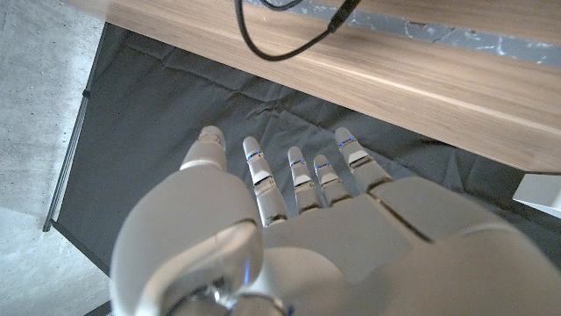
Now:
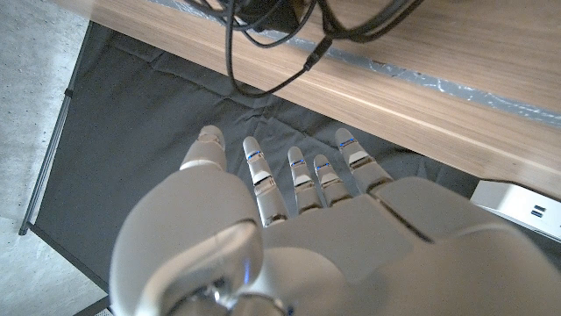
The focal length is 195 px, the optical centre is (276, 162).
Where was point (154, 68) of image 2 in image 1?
[165, 65]
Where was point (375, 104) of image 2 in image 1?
[405, 85]
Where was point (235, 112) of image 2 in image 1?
[246, 107]
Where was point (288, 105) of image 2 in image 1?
[302, 97]
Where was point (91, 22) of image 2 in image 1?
[106, 23]
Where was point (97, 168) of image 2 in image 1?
[113, 166]
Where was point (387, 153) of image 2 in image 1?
[413, 145]
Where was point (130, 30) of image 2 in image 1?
[141, 27]
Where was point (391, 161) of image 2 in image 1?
[416, 155]
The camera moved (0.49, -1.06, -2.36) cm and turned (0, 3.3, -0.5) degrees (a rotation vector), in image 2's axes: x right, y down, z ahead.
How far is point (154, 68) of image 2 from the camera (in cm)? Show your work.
In image 1: (165, 65)
Lens distortion: small, but non-square pixels can throw off triangulation
Estimated depth: about 61.9 cm
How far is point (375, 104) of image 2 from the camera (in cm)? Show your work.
In image 1: (405, 85)
Lens distortion: small, but non-square pixels can throw off triangulation
Estimated depth: about 25.4 cm
